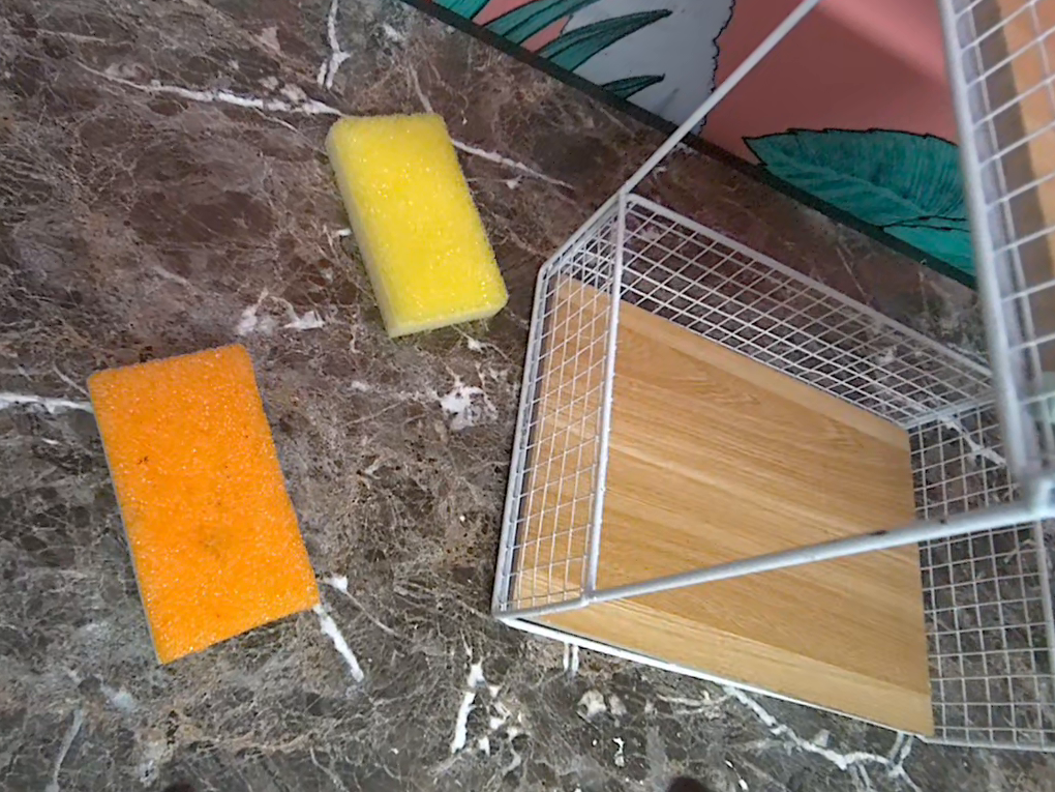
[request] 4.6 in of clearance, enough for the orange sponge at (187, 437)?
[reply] Yes
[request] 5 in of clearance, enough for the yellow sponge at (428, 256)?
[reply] Yes
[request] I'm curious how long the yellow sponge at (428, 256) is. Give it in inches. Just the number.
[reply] 4.6
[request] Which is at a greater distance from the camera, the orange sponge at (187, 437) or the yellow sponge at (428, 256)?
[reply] yellow sponge
